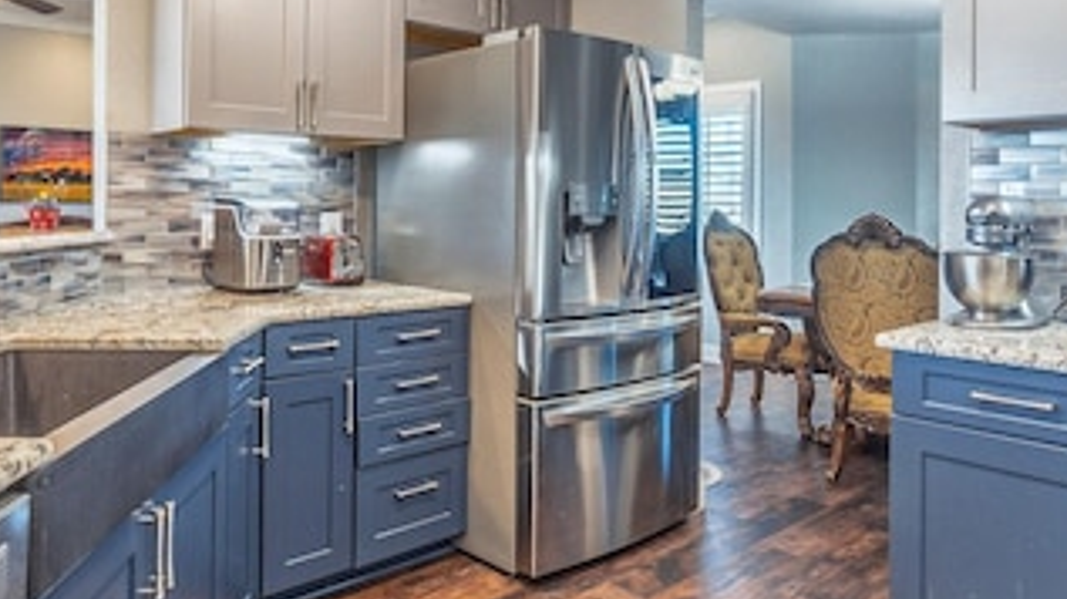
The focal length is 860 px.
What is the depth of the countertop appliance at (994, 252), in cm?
219.7
